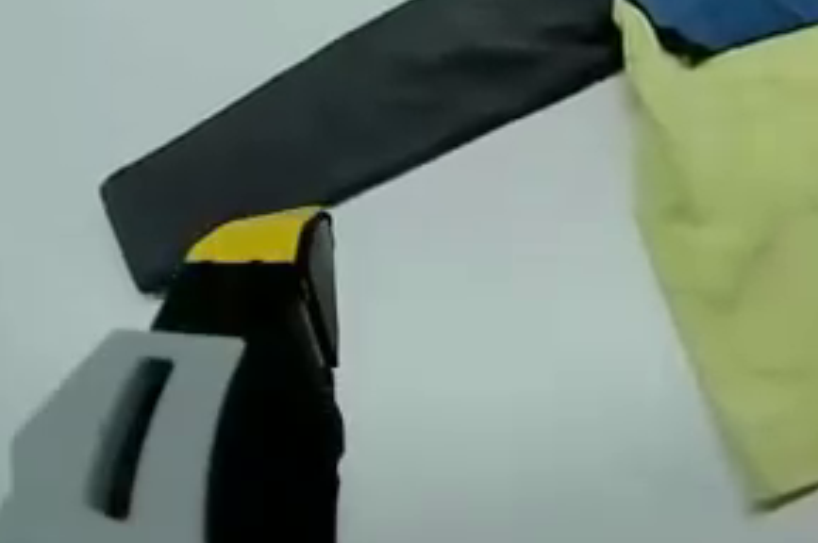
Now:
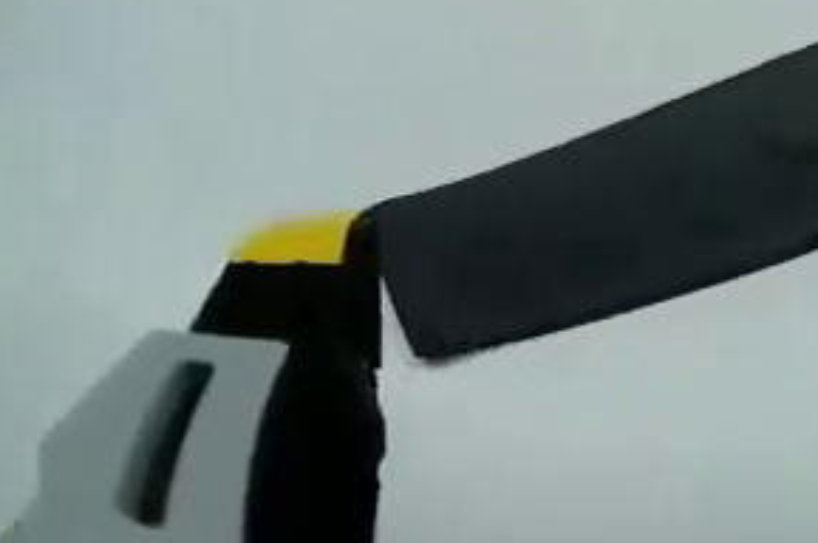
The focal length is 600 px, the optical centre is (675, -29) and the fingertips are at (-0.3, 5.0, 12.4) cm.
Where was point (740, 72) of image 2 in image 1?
[398, 5]
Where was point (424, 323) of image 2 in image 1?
[149, 266]
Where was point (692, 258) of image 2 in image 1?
[343, 174]
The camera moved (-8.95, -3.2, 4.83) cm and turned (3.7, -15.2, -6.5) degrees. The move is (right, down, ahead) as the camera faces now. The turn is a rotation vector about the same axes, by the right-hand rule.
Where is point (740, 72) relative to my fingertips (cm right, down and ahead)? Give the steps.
Match in image 1: (398, 5)
Lens distortion: too large to triangulate
Estimated depth ~ 35.4 cm
Right of the camera = (x - centre x) * depth / focal length = (740 - 675) * 35.4 / 600 = 3.8 cm
Down from the camera = (y - centre y) * depth / focal length = (72 - (-29)) * 35.4 / 600 = 6.0 cm
From the fingertips = (right, down, depth) - fingertips = (3.8, 6.0, 35.4) - (-0.3, 5.0, 12.4) = (4.1, 1.0, 23.0) cm
Is that point where the fingertips would close? no
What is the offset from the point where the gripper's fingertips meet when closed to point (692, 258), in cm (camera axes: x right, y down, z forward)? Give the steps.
Match in image 1: (343, 174)
Lens distortion: too large to triangulate
Estimated depth ~ 23.4 cm
Right of the camera ~ 0.7 cm
Down from the camera ~ 12.2 cm
From the fingertips = (right, down, depth) - fingertips = (0.7, 12.2, 23.4) - (-0.3, 5.0, 12.4) = (1.0, 7.2, 11.0) cm
Is that point where the fingertips would close? no
